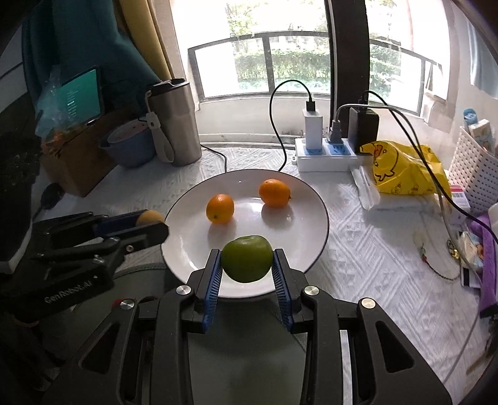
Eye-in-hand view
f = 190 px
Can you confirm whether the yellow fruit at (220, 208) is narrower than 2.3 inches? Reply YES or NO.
YES
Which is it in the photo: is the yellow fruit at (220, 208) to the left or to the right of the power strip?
left
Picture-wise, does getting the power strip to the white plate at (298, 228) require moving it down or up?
down
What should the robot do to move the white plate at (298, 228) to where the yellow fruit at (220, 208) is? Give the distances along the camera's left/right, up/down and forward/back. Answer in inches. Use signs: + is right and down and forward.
[-3.3, -0.8, +0.3]
